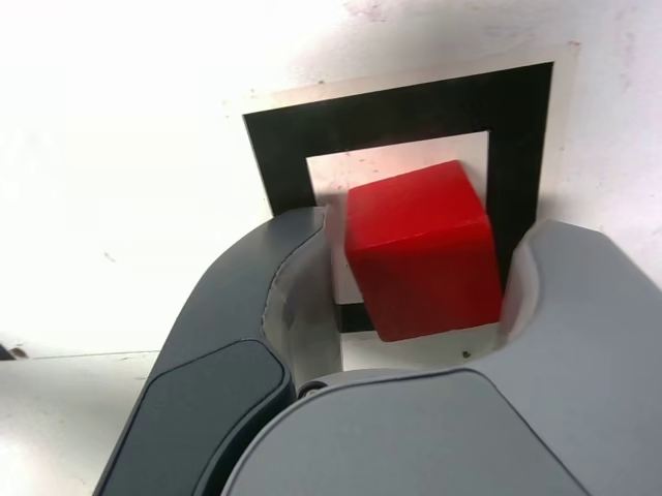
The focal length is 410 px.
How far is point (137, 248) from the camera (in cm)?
16.9
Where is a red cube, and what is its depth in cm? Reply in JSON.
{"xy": [419, 245], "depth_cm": 11.2}
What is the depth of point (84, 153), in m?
0.15
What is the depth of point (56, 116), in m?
0.14
